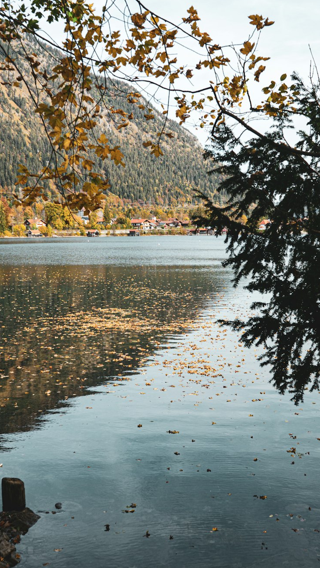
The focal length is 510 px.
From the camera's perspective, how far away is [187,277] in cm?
6024

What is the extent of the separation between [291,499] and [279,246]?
5943 millimetres

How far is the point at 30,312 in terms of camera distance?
35.4m

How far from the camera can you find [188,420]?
15.3 metres

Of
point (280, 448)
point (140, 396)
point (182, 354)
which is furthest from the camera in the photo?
point (182, 354)

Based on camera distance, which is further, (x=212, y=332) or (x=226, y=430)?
(x=212, y=332)

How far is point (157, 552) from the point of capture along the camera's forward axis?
8.78 m

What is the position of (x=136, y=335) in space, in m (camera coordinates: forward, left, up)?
(27.67, 1.26, -2.80)

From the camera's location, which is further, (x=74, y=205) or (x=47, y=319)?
(x=47, y=319)

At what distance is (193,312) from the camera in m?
35.5

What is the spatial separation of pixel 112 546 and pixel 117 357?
561 inches

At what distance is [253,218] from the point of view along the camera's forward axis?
8.06 meters

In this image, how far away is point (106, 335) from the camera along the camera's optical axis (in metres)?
27.6

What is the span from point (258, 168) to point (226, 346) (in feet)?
62.0

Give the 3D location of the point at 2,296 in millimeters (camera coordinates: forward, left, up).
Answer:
(42903, 13195, -1047)

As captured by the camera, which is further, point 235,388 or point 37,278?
point 37,278

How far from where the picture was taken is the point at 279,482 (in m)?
11.3

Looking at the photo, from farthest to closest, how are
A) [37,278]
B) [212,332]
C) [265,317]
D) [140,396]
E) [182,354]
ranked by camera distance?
1. [37,278]
2. [212,332]
3. [182,354]
4. [140,396]
5. [265,317]

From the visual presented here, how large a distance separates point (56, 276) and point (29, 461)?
49476 mm

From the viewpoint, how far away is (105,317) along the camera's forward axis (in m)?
33.4

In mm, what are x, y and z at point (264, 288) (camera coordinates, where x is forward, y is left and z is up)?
(7860, -1613, -78)

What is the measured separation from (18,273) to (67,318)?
3342 centimetres

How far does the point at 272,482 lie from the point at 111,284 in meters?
42.5
